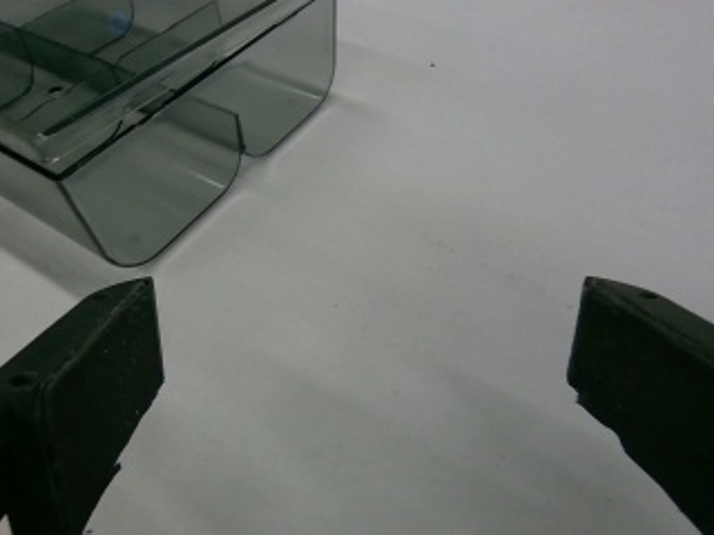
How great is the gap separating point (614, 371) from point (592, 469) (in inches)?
1.75

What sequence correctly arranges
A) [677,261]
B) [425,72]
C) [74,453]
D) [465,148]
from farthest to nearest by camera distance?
[425,72] > [465,148] > [677,261] > [74,453]

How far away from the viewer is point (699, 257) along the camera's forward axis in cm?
15.3

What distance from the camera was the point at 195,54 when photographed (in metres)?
0.143

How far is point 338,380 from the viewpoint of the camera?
0.418 feet

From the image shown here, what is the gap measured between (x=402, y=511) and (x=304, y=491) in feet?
0.074

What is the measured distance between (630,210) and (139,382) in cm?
15.7

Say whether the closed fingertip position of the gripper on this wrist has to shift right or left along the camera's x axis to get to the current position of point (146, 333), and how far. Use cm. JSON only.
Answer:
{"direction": "left", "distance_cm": 3.9}

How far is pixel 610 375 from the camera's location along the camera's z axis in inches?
3.33

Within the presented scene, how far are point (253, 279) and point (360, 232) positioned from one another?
3.8 centimetres

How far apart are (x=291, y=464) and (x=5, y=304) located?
0.102 m

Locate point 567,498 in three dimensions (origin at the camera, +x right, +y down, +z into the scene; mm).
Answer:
(47, 51, 111)

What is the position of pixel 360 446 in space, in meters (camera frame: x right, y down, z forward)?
(0.001, 0.043, 0.117)

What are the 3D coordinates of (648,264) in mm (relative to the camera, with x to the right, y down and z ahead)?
(87, -1, 152)

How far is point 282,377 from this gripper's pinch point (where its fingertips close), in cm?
3.4

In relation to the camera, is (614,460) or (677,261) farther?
(677,261)

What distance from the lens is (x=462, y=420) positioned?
0.122 m

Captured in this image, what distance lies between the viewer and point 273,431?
0.118 m

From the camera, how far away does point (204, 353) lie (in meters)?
0.131

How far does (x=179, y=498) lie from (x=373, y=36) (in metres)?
0.217

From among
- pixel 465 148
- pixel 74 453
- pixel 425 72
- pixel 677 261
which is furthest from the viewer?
pixel 425 72

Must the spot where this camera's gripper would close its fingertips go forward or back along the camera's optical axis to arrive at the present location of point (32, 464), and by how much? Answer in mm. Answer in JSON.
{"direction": "back", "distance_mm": 56}

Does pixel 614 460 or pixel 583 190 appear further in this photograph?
pixel 583 190

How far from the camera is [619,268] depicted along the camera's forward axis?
0.151 metres

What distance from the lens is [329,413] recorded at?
0.399 feet

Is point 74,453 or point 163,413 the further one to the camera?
point 163,413

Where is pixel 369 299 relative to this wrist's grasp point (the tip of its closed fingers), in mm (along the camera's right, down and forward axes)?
(3, 3, 30)
